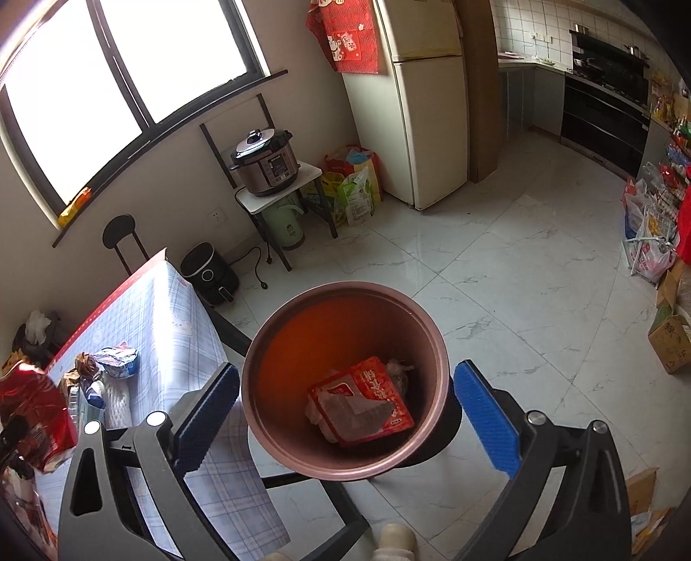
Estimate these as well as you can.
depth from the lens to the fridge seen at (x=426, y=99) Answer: That's 96.9 cm.
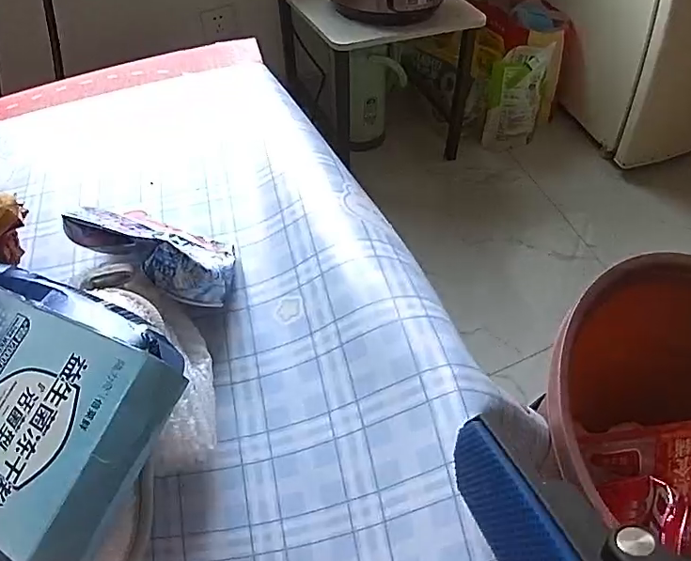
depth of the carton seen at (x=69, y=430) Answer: That's 22.3 cm.
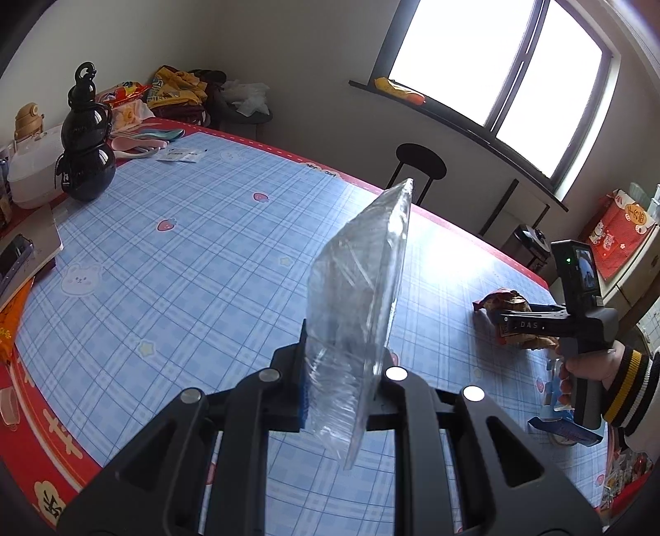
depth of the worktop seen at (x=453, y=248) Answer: That's 47.9 cm.
